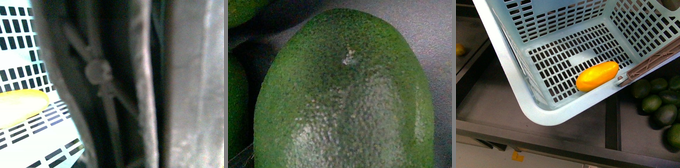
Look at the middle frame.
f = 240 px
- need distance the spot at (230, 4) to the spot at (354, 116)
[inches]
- ~2.2 inches.
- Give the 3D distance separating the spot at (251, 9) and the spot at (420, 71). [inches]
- ~2.4 inches.
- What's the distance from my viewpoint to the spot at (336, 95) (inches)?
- ~2.4 inches.
